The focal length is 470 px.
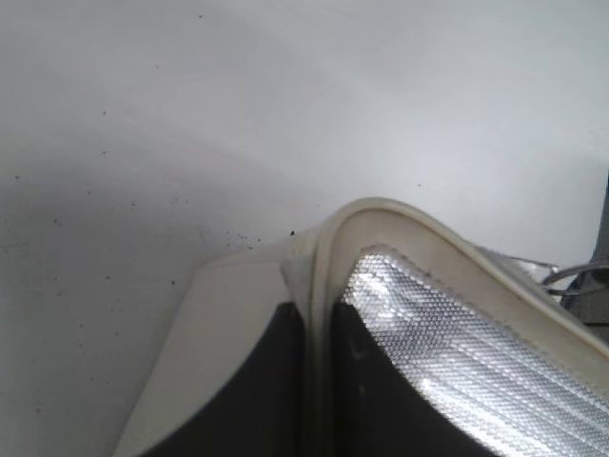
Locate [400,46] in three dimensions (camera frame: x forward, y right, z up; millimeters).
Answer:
(315, 64, 112)

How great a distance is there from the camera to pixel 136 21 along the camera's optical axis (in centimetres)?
25.0

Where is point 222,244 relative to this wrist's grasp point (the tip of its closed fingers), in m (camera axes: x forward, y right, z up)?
(0.128, -0.046, 0.015)

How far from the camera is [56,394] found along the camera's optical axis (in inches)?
8.20

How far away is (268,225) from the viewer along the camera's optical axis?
260mm

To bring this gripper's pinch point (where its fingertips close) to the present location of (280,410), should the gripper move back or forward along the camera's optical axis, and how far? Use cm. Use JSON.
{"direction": "back", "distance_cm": 4.7}

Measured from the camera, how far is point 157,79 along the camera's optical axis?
0.249 meters

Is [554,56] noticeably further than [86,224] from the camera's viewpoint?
Yes

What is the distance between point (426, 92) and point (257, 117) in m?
0.122

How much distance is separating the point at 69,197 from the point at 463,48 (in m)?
0.273

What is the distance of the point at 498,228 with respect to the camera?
32.1cm

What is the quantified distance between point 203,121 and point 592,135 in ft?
0.995

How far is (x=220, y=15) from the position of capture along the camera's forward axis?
0.268 meters

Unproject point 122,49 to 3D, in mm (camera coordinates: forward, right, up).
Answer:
(245, -95, 85)

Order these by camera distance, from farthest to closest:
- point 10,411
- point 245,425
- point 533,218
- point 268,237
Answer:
point 533,218 → point 268,237 → point 10,411 → point 245,425

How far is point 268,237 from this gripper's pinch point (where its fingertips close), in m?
0.142

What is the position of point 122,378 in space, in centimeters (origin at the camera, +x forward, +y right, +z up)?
(21.9, -8.5, -7.7)

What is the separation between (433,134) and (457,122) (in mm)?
23

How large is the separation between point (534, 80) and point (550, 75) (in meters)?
0.018

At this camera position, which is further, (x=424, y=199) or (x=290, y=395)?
(x=424, y=199)

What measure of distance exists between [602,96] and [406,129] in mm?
194

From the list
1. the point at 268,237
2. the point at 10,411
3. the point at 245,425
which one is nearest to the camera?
the point at 245,425

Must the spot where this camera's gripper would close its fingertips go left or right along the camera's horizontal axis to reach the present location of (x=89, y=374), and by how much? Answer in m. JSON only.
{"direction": "left", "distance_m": 0.100}

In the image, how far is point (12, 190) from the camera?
217 mm

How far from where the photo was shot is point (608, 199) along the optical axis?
0.363 m

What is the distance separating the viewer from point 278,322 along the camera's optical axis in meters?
0.104
